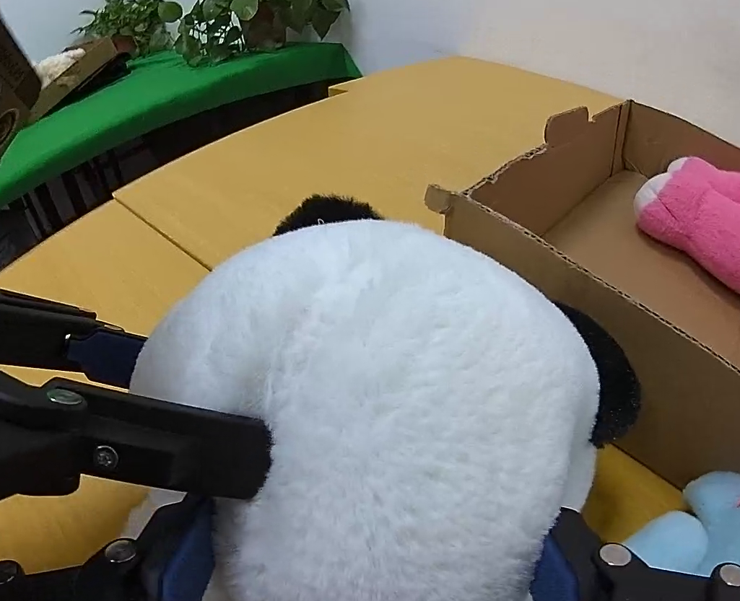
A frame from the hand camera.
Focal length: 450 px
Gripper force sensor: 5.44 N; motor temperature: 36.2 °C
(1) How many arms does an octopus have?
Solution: An octopus has eight arms.
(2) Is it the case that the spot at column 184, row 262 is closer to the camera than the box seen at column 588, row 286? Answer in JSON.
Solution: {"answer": false}
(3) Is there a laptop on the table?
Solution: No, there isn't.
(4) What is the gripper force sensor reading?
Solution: The gripper force sensor reads 5.44 N.
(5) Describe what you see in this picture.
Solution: Black gripper fingers surround a white plush toy with black ears over a yellow table, with a cardboard box holding a pink plush on the right and potted plants on a green surface in the background.
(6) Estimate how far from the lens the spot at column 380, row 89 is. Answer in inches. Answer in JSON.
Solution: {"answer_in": 24.9}
